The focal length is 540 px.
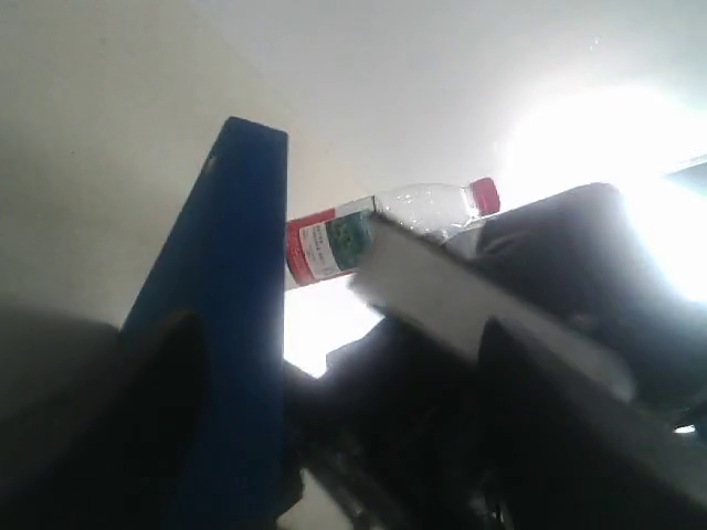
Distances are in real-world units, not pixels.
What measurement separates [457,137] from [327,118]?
211mm

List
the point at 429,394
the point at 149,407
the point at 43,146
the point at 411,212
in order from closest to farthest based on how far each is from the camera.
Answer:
the point at 149,407 → the point at 429,394 → the point at 43,146 → the point at 411,212

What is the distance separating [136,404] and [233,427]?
0.032 metres

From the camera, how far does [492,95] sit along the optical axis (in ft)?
2.448

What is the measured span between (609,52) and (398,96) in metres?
0.276

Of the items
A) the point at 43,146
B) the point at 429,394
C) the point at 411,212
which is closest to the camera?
the point at 429,394

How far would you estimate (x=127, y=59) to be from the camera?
34.3 centimetres

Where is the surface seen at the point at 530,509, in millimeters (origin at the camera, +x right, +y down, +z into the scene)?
(31, 47, 96)

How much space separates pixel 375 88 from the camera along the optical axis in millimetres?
700

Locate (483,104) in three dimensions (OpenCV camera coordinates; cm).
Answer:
(18.4, -19.0, 76.0)

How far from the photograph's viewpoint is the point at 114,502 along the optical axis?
3.18 inches

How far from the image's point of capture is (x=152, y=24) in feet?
1.276

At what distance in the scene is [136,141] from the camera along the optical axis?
0.326 m

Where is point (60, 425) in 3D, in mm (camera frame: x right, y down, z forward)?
(-37, 24, 71)

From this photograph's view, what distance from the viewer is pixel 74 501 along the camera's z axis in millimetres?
68

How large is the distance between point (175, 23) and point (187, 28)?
0.022m

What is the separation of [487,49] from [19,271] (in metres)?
0.593

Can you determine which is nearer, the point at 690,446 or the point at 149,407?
the point at 690,446

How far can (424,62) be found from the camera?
2.209 feet

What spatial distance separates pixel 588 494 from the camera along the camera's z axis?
0.249 ft

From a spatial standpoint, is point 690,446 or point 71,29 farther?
point 71,29

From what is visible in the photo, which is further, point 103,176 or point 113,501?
point 103,176

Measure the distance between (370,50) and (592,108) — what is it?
0.383 metres
